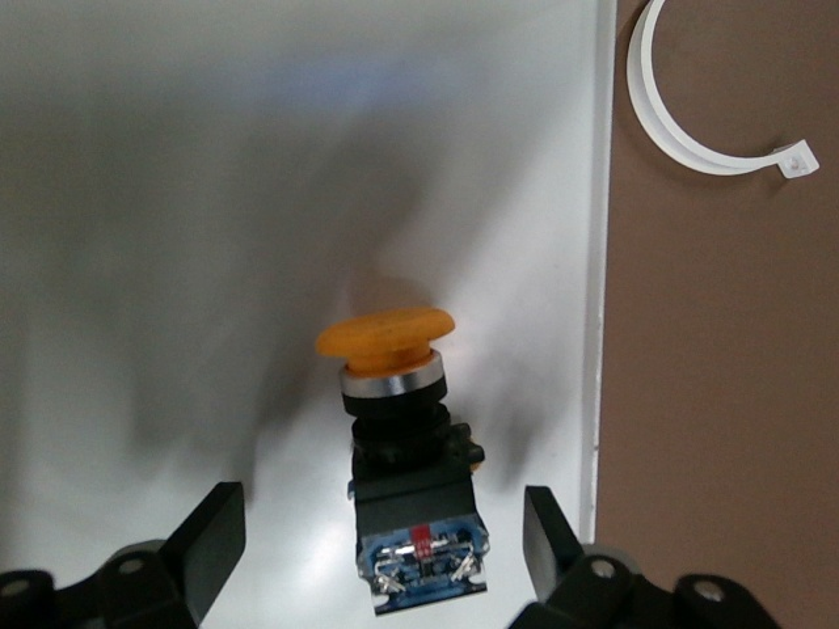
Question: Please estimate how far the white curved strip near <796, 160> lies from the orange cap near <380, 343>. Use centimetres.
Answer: About 40.3 cm, straight-line.

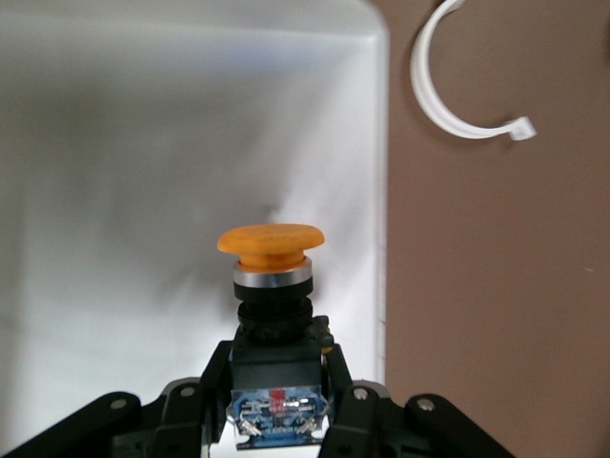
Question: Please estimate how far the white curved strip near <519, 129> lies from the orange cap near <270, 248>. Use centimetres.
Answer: About 41.3 cm, straight-line.

